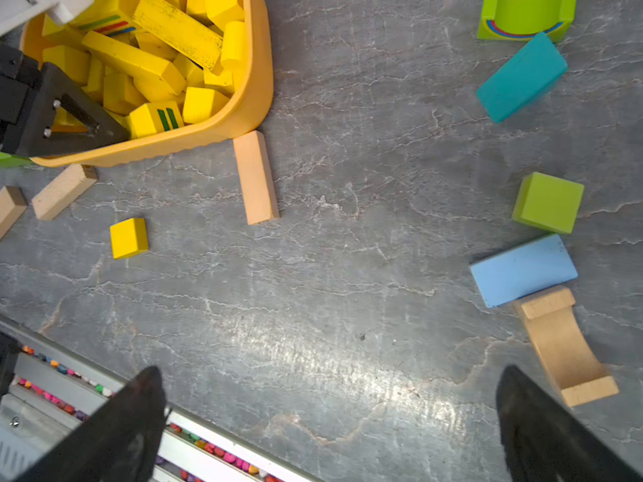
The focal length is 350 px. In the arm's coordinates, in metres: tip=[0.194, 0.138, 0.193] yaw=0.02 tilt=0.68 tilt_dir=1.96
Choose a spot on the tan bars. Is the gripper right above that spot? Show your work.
Tan bars: pixel (255, 176)
Spot straight below the gripper: (393, 303)
Gap right in the image ≈ -0.113 m
Gap up in the image ≈ 0.095 m
Image right, in the arm's axes = (cos(yaw), sin(yaw)) = (cos(0.02), sin(0.02)) = (1.000, 0.020)
Image up, in the arm's axes = (-sin(yaw), cos(yaw)) = (-0.020, 1.000)
Move = gap right · image right + gap up · image up = -0.113 · (1.000, 0.020) + 0.095 · (-0.020, 1.000) = (-0.115, 0.093) m
Target = tip + move = (0.194, 0.138) + (-0.115, 0.093) = (0.079, 0.231) m
Distance to move = √((-0.115)² + 0.093²) = 0.148 m
Lined up (within 0.02 m)? 0.148 ≥ 0.02, so no
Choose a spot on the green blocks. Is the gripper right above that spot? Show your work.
Green blocks: pixel (549, 203)
Spot straight below the gripper: (393, 303)
Gap right in the image ≈ 0.103 m
Gap up in the image ≈ 0.066 m
Image right, in the arm's axes = (cos(yaw), sin(yaw)) = (cos(0.02), sin(0.02)) = (1.000, 0.020)
Image up, in the arm's axes = (-sin(yaw), cos(yaw)) = (-0.020, 1.000)
Move = gap right · image right + gap up · image up = 0.103 · (1.000, 0.020) + 0.066 · (-0.020, 1.000) = (0.102, 0.068) m
Target = tip + move = (0.194, 0.138) + (0.102, 0.068) = (0.296, 0.206) m
Distance to move = √(0.102² + 0.068²) = 0.123 m
Lined up (within 0.02 m)? 0.123 ≥ 0.02, so no
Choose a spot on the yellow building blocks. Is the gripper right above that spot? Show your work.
Yellow building blocks: pixel (151, 64)
Spot straight below the gripper: (393, 303)
Gap right in the image ≈ -0.198 m
Gap up in the image ≈ 0.183 m
Image right, in the arm's axes = (cos(yaw), sin(yaw)) = (cos(0.02), sin(0.02)) = (1.000, 0.020)
Image up, in the arm's axes = (-sin(yaw), cos(yaw)) = (-0.020, 1.000)
Move = gap right · image right + gap up · image up = -0.198 · (1.000, 0.020) + 0.183 · (-0.020, 1.000) = (-0.202, 0.179) m
Target = tip + move = (0.194, 0.138) + (-0.202, 0.179) = (-0.008, 0.317) m
Distance to move = √((-0.202)² + 0.179²) = 0.270 m
Lined up (within 0.02 m)? 0.270 ≥ 0.02, so no
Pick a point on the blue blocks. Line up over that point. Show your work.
Blue blocks: pixel (523, 269)
Spot straight below the gripper: (393, 303)
Gap right in the image ≈ 0.089 m
Gap up in the image ≈ 0.026 m
Image right, in the arm's axes = (cos(yaw), sin(yaw)) = (cos(0.02), sin(0.02)) = (1.000, 0.020)
Image up, in the arm's axes = (-sin(yaw), cos(yaw)) = (-0.020, 1.000)
Move = gap right · image right + gap up · image up = 0.089 · (1.000, 0.020) + 0.026 · (-0.020, 1.000) = (0.088, 0.028) m
Target = tip + move = (0.194, 0.138) + (0.088, 0.028) = (0.282, 0.166) m
Distance to move = √(0.088² + 0.028²) = 0.092 m
Lined up already (within 0.02 m)? 0.092 ≥ 0.02, so no
